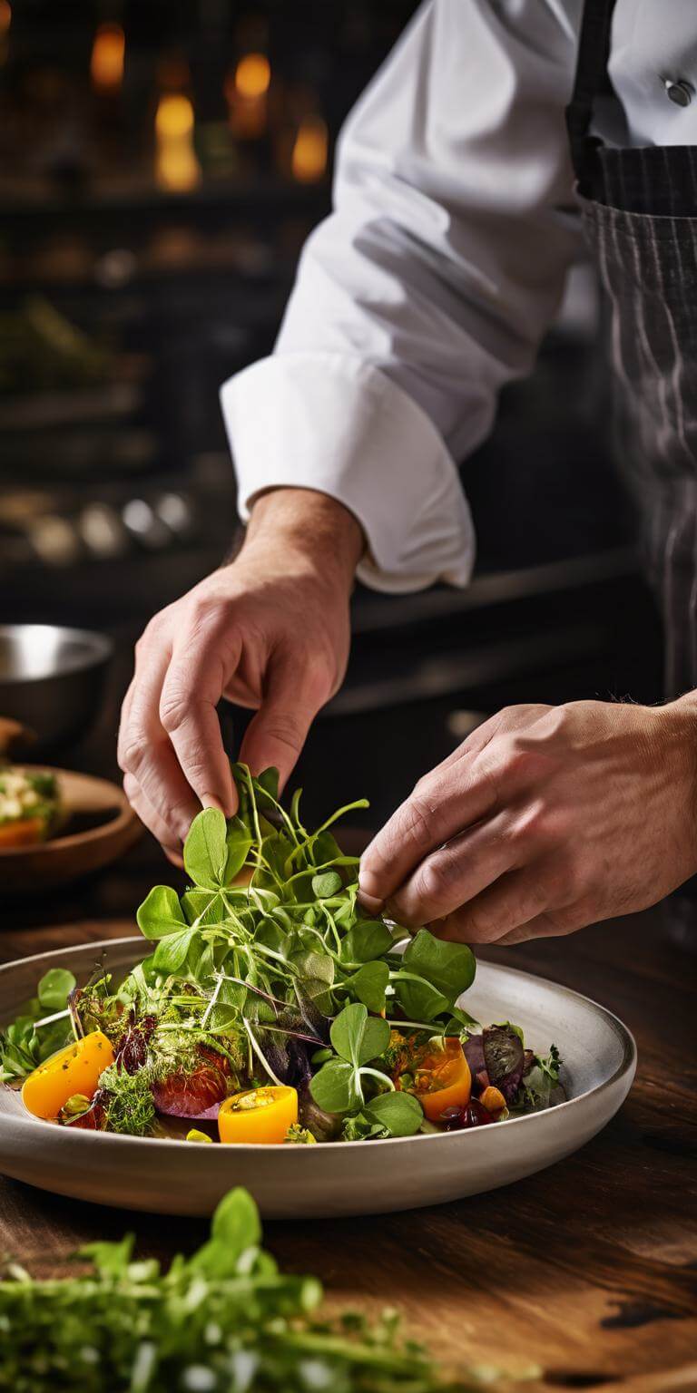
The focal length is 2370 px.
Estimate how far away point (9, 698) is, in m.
1.438
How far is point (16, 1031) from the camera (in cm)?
102.7
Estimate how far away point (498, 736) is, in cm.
97.6
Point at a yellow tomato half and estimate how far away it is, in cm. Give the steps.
Pixel: (67, 1075)
Edges: (26, 1107), (109, 1042)
Size in the image = sqrt((109 - 26)^2 + (1107 - 1042)^2) = 105 px
Actual size: about 4.3 cm
Depth = focal length * actual size / size in the image = 2370 * 4.3 / 105 = 97.1 cm
